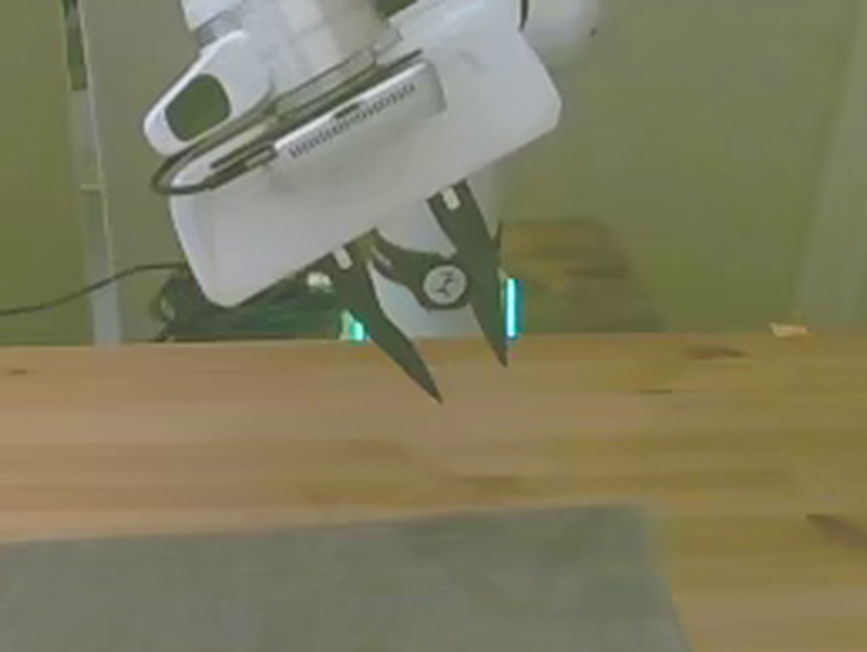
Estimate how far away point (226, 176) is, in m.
0.649
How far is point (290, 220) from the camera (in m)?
0.657
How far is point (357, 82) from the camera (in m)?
0.630
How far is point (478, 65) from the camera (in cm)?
64.2
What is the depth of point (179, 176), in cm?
64.0
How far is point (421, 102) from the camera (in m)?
0.646
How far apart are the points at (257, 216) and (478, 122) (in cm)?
11.7
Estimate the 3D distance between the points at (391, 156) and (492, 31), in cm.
7.5
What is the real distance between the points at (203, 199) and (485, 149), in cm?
14.1
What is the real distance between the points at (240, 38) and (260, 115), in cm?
4.0
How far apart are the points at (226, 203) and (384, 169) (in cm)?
7.9
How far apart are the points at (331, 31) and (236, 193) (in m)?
0.091
